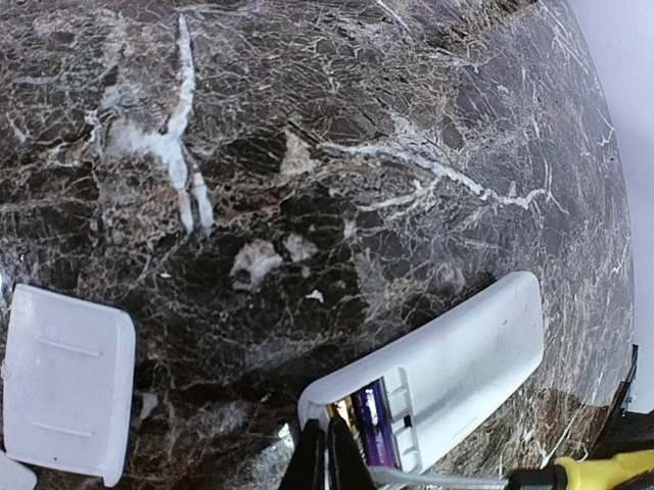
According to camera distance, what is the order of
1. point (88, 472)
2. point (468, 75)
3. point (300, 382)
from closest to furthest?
1. point (88, 472)
2. point (300, 382)
3. point (468, 75)

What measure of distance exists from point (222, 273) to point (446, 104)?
129 millimetres

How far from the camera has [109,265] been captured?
0.261 ft

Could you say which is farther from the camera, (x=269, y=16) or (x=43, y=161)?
(x=269, y=16)

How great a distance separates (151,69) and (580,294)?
12.97 inches

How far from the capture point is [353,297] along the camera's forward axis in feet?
0.385

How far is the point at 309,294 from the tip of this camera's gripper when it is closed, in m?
0.043

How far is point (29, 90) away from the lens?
67 millimetres

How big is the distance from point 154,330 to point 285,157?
0.210ft

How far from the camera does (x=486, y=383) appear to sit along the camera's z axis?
0.126 m

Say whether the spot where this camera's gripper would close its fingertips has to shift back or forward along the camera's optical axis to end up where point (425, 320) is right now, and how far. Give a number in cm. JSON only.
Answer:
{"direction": "forward", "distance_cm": 4.3}

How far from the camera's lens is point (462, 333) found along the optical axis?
0.392 ft

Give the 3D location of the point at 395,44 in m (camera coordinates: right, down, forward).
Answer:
(0.035, -0.091, 0.138)

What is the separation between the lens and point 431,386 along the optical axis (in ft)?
0.364

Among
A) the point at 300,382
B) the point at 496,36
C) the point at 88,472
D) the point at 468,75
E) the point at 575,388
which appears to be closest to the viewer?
the point at 88,472

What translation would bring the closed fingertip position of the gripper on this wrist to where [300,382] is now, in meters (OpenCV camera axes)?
(-0.008, -0.011, 0.013)

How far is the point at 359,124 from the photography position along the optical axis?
0.123 metres

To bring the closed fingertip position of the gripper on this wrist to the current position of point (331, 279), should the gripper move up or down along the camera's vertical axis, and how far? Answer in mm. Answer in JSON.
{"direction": "up", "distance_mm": 43}

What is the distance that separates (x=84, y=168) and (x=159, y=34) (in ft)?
0.157

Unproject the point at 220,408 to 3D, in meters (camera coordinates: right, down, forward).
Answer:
(-0.028, 0.047, 0.092)

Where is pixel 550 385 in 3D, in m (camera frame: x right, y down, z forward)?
(0.170, 0.102, 0.205)

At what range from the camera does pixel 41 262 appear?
70mm

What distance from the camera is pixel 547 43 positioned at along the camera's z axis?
0.852 feet

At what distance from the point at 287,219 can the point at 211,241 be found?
0.025 meters

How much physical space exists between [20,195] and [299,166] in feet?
0.274

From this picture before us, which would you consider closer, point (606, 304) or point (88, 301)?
point (88, 301)

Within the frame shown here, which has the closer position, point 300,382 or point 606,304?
point 300,382
